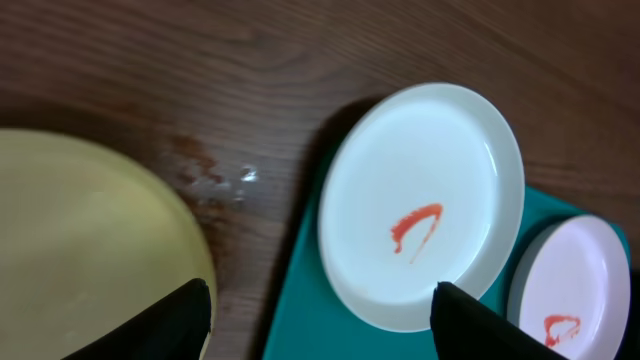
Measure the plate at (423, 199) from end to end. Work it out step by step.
Real span ≈ 18.9 cm
Edges: (379, 327), (463, 88)
Span in pixels = √((463 − 379)² + (327 − 88)²) = 253 px
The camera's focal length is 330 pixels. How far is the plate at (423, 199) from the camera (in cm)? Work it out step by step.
Distance from the camera = focal length × real span / span in pixels = 330 × 18.9 / 253 = 24.7 cm
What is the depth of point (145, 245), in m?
0.20
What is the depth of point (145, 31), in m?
0.19
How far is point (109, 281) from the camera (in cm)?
18.9
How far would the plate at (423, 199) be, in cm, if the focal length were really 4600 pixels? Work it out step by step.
Distance from the camera = focal length × real span / span in pixels = 4600 × 18.9 / 253 = 343.6 cm
